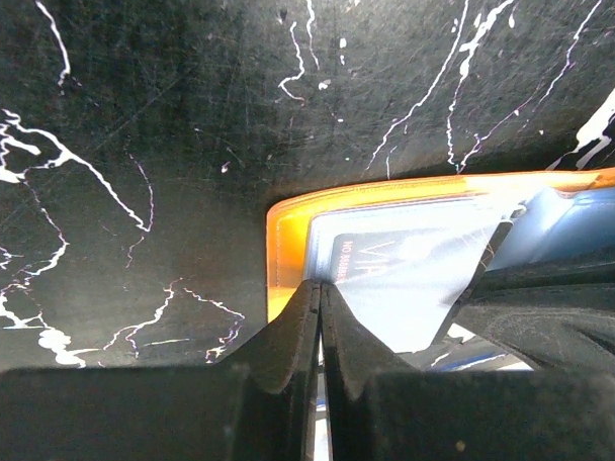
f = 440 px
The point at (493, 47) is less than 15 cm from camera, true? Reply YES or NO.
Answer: YES.
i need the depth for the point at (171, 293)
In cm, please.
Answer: Approx. 13.7 cm.
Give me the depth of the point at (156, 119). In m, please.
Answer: Approx. 0.084 m.
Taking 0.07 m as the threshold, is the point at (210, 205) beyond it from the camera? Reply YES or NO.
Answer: YES.
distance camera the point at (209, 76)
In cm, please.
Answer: Approx. 8.0 cm.
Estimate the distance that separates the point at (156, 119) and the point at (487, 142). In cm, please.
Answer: Approx. 8.7 cm.
